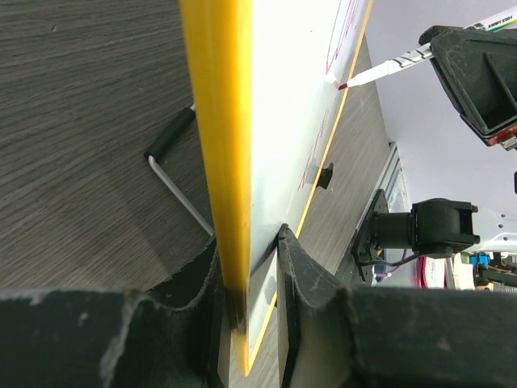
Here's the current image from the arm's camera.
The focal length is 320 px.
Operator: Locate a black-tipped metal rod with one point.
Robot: <170, 137>
